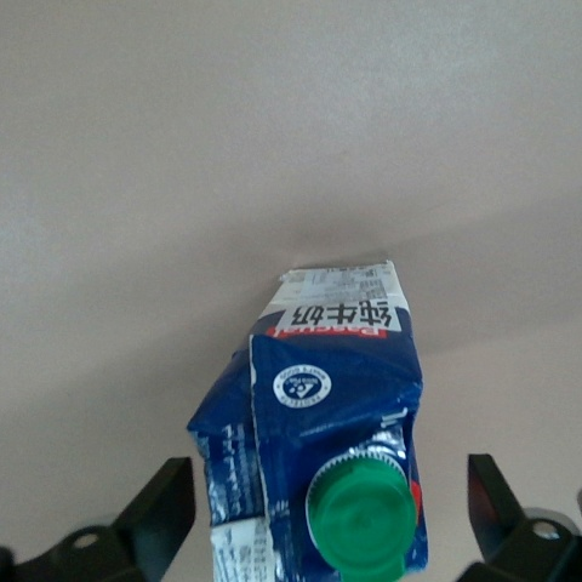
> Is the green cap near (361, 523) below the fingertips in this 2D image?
yes
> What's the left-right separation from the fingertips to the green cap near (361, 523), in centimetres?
right by 1.1 centimetres
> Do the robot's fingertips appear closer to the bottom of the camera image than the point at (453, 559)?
no
